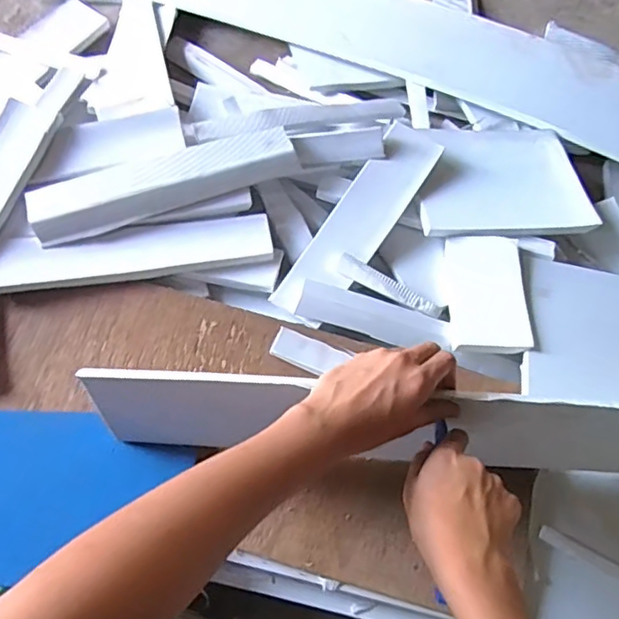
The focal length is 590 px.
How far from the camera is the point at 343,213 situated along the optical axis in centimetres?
67.5

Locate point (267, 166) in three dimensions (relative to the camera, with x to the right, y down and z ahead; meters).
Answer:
(-0.048, -0.162, 0.670)

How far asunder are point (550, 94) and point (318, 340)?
0.529 meters

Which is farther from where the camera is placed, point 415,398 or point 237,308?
point 237,308

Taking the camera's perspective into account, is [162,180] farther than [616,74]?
No

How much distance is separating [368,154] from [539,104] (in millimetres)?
301

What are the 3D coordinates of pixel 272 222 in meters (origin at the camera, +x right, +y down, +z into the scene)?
(-0.043, -0.101, 0.682)

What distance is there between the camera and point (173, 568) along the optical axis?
280mm

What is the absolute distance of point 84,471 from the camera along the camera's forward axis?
0.553m

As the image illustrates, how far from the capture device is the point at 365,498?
0.546 metres

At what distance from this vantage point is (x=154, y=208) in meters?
0.653

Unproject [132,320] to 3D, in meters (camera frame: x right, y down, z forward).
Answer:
(-0.183, 0.012, 0.613)

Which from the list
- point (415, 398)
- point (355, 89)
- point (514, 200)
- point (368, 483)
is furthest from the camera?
point (355, 89)

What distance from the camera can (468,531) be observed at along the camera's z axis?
36.4 centimetres

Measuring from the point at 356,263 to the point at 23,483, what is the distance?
389mm

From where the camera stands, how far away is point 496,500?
394 mm

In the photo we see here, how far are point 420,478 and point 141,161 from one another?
1.519 ft

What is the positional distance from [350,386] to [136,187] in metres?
0.372

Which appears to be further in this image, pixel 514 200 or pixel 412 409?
pixel 514 200

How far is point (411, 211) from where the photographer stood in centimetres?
68.3

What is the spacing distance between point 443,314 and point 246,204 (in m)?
0.251

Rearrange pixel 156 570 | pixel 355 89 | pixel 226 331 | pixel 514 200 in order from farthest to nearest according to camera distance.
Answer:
pixel 355 89, pixel 514 200, pixel 226 331, pixel 156 570

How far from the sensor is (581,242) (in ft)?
2.335
